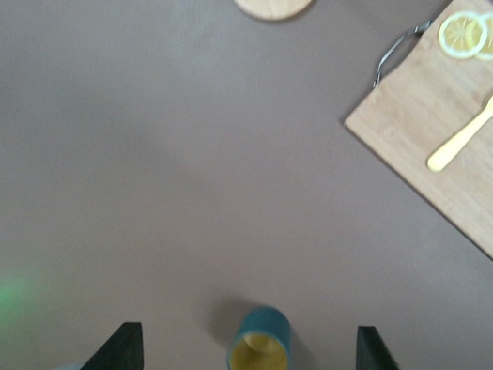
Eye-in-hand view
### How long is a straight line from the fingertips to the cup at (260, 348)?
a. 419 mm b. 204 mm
a

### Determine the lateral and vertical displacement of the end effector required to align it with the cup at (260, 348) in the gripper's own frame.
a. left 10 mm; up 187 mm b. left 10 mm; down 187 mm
b

